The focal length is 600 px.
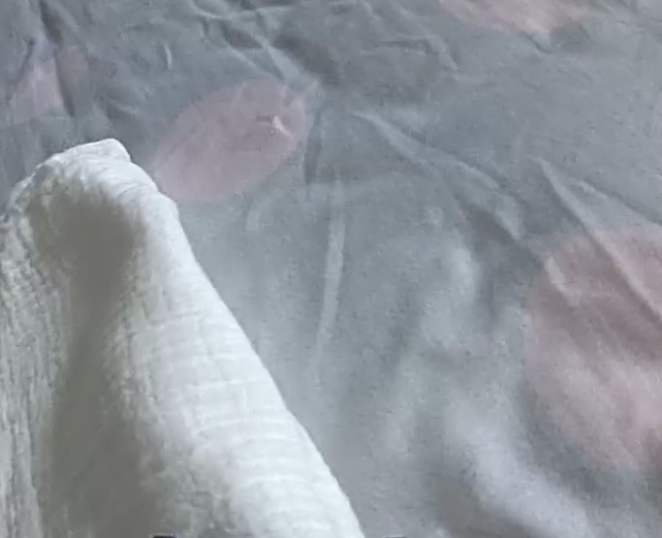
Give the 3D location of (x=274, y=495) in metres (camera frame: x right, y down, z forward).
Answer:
(-0.013, 0.051, 0.128)

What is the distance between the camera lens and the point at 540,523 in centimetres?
13.4

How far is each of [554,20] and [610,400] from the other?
0.173m

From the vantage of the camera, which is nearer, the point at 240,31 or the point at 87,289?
the point at 87,289

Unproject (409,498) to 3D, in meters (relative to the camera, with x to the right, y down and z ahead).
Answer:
(0.021, 0.059, 0.147)

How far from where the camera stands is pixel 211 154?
248 millimetres

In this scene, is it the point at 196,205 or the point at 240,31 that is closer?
the point at 196,205

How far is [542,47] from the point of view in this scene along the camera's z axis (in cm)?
22.7

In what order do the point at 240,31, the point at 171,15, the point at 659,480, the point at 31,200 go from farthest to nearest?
1. the point at 171,15
2. the point at 240,31
3. the point at 31,200
4. the point at 659,480

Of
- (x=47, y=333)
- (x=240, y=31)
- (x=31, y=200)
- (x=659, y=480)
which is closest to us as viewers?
(x=659, y=480)

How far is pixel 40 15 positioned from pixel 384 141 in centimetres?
37.2

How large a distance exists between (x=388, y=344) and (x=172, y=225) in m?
0.084

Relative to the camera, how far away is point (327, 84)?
9.87 inches

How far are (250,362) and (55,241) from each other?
10.1cm

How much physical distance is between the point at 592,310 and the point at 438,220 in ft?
0.189

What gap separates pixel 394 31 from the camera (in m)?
0.259

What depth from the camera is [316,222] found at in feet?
0.680

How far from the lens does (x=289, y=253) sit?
0.204 m

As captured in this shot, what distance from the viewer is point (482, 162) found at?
201 millimetres

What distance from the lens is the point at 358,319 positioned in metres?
0.181

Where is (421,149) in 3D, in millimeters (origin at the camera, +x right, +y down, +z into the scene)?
(33, -44, 212)

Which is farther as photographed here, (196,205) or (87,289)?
(196,205)

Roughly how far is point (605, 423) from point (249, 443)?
0.094 meters
